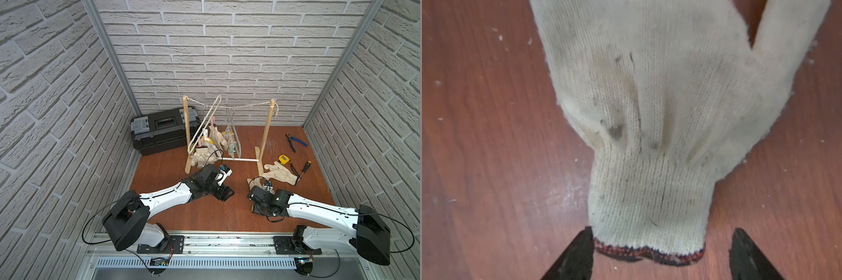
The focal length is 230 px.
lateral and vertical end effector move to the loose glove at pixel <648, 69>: Left: 0.008 m and up: 0.056 m.
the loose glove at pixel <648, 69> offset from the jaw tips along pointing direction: 0.040 m.
